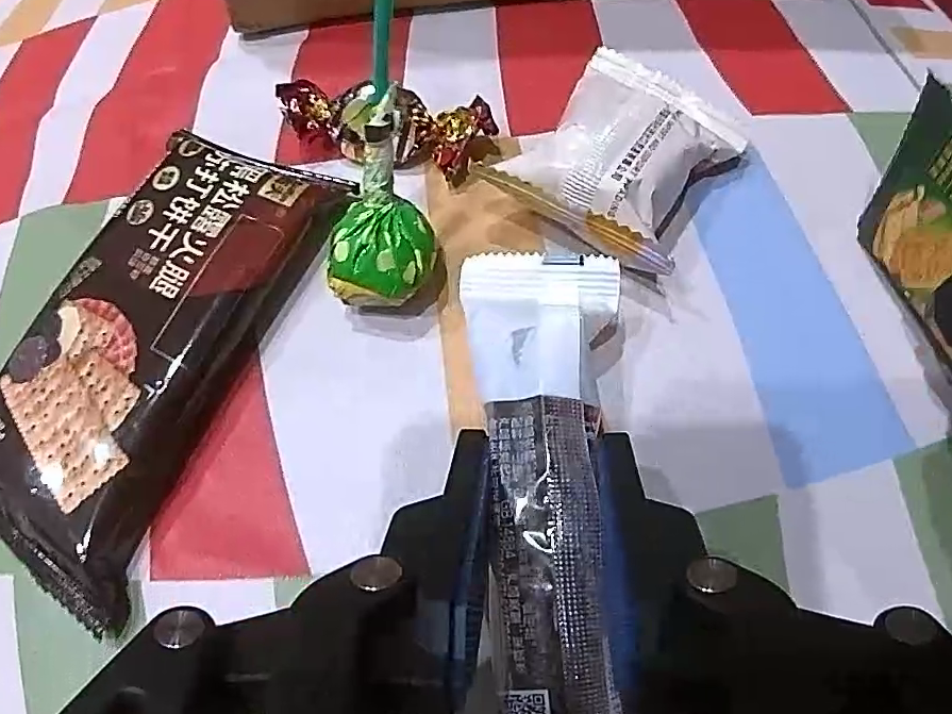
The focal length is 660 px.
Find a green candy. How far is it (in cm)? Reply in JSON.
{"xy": [381, 256], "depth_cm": 13.5}
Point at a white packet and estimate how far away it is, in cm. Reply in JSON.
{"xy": [535, 309], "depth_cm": 13.0}
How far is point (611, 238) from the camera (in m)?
0.14
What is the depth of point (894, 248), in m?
0.15
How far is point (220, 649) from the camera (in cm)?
6.5
